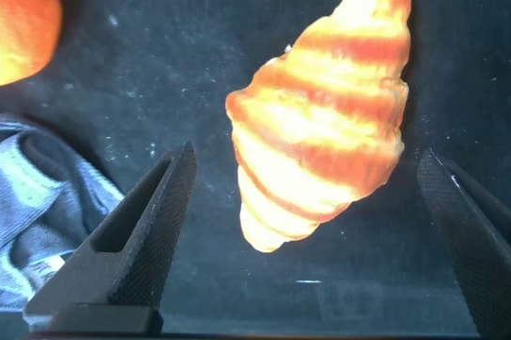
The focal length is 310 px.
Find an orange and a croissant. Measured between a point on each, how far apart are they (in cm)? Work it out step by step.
Orange: at (10, 38), depth ≈ 12.2 cm
Croissant: at (321, 123), depth ≈ 12.2 cm
Offset in the image plane ≈ 12.9 cm
Depth offset = 12.2 - 12.2 = 0.0 cm
Straight-line distance = √(offset in the image plane² + depth offset²) = √(12.9² + 0.0²) = 12.9 cm
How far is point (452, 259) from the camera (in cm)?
9.9
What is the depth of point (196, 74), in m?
0.16
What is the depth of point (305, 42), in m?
0.12
